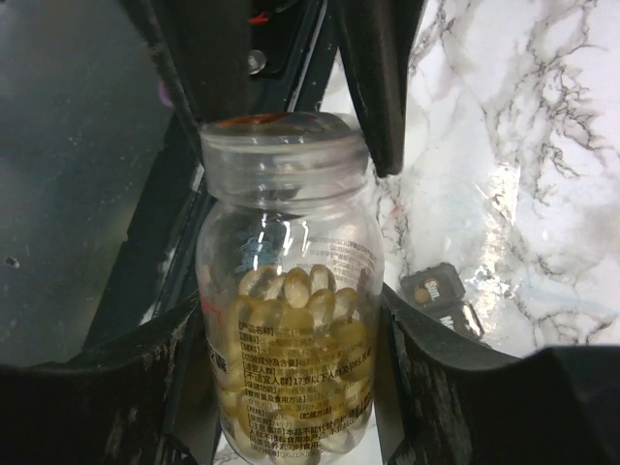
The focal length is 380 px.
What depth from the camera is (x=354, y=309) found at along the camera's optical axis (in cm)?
9.5

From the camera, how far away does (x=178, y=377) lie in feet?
0.287

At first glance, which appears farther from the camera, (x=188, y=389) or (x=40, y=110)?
(x=40, y=110)

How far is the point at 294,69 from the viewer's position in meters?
0.383

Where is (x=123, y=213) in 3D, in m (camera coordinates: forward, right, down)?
(0.383, -0.191, -0.021)

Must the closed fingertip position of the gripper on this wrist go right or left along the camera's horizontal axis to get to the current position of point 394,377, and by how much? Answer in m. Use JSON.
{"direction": "right", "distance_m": 0.026}

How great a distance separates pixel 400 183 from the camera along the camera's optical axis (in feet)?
1.041

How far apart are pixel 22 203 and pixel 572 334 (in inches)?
21.33

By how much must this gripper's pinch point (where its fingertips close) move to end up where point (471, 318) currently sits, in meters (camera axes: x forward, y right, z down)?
(0.117, 0.118, 0.039)

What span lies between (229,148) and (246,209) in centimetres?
1.5

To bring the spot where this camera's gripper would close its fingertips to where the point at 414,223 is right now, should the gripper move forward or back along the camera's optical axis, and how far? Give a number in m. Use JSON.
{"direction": "forward", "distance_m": 0.155}

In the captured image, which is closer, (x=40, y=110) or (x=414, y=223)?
(x=414, y=223)

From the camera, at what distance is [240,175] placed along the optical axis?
0.084 meters

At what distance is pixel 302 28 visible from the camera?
1.293 feet

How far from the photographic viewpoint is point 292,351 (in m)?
0.091

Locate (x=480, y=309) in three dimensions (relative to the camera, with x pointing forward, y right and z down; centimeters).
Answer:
(27.3, 12.1, 5.4)

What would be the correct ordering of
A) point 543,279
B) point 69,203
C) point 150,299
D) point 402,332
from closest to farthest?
1. point 402,332
2. point 543,279
3. point 150,299
4. point 69,203

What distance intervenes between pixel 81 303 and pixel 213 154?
35.3 centimetres

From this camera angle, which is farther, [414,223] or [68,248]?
[68,248]

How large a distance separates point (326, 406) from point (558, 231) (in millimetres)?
254

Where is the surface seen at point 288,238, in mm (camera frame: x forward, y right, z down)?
(89, -6, 1)

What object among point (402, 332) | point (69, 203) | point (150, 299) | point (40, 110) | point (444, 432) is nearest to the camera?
point (444, 432)

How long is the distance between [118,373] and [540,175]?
1.029 ft

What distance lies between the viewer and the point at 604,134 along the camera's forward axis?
285 mm

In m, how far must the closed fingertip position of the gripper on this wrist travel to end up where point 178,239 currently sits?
0.240

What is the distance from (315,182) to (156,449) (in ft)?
0.210

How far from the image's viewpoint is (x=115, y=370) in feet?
0.206
